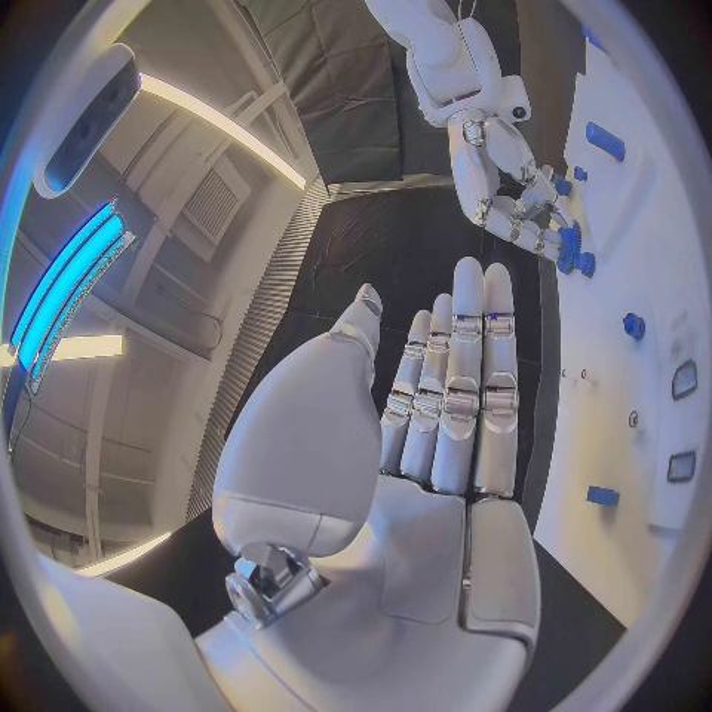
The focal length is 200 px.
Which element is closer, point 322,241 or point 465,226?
point 465,226

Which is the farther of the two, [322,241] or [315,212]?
[315,212]

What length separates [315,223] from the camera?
146.6cm

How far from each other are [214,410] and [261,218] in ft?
5.344

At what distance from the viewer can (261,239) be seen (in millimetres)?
1760

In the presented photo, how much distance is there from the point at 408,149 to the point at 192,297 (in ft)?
7.143

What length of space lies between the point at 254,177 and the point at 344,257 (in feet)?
5.984

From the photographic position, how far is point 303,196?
1739 millimetres

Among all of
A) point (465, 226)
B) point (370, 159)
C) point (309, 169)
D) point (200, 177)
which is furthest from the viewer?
point (309, 169)

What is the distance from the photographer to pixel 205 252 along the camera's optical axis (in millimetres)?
1647

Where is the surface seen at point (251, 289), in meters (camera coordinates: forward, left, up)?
(1.578, 0.936, 0.469)

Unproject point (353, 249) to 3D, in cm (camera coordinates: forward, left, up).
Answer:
(107.1, 3.1, 48.0)

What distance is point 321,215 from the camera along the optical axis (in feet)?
4.417

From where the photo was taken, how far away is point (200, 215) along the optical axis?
58.22 inches

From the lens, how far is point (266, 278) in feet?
5.127

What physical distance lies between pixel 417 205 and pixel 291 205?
4.649 feet

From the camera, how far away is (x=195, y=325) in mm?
1638

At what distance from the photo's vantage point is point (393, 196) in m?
1.061

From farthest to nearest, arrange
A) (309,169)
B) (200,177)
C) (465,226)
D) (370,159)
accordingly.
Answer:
(309,169) > (200,177) > (370,159) > (465,226)

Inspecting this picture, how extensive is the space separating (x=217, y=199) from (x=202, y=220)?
0.237 meters

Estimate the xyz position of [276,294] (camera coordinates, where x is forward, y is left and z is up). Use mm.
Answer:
(1405, 614, 375)

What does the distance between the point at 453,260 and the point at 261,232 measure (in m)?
1.873

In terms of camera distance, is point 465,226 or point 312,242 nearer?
point 465,226
